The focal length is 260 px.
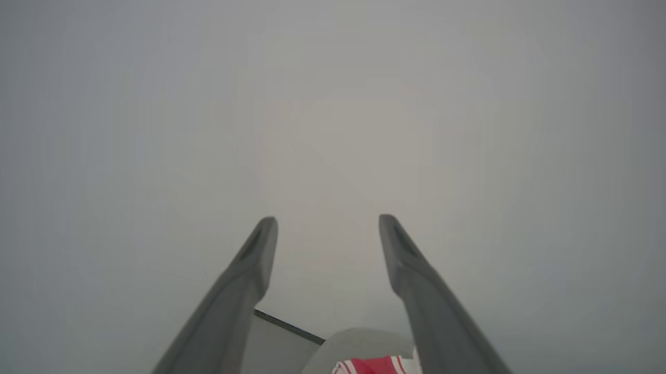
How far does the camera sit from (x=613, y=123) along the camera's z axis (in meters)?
0.336
